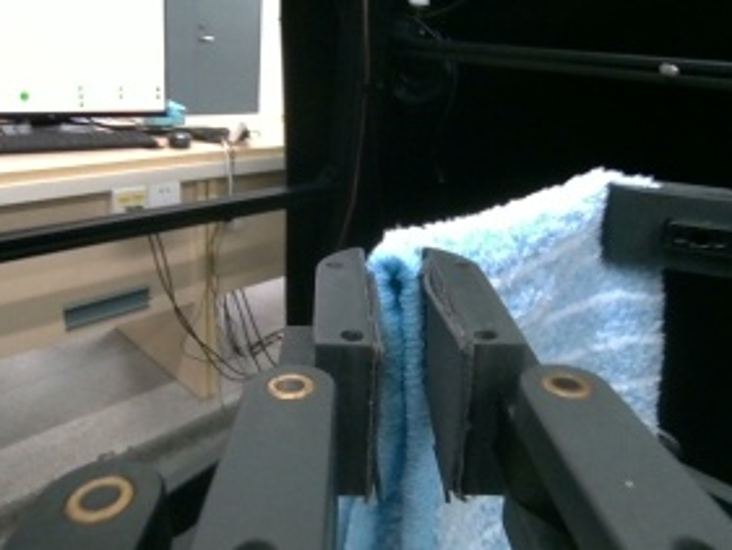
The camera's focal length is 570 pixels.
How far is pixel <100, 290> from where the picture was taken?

It's about 132.0cm away.

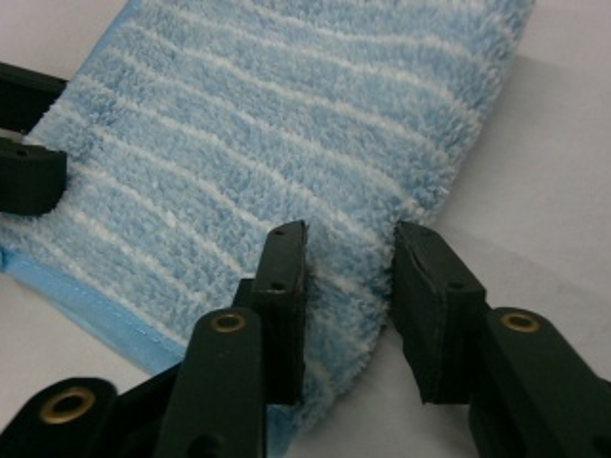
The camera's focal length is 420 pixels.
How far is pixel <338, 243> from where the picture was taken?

It's about 9.6cm away.

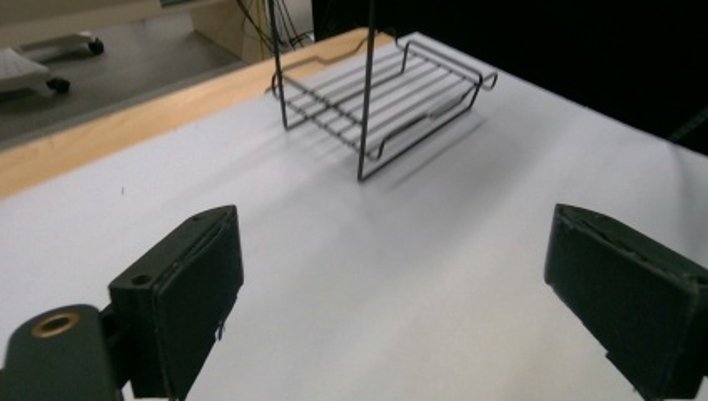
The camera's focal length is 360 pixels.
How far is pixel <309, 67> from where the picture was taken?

It's about 50.0cm away.

